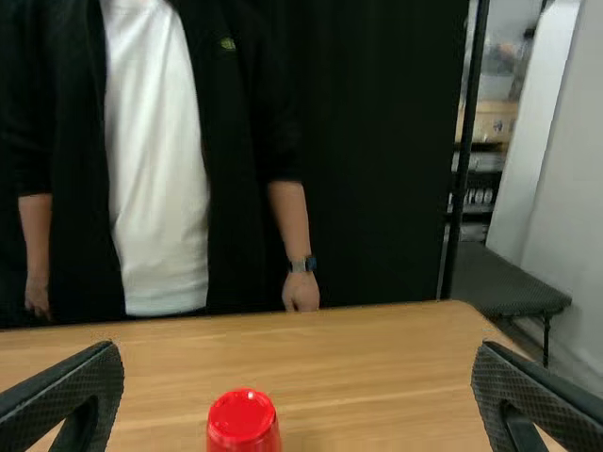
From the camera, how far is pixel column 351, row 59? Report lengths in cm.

Depth: 80.1 centimeters.

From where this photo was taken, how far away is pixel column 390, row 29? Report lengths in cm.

Pixel column 390, row 29 sits about 79.8 centimeters away.

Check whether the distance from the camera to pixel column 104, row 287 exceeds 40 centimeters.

Yes

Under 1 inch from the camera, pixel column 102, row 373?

No

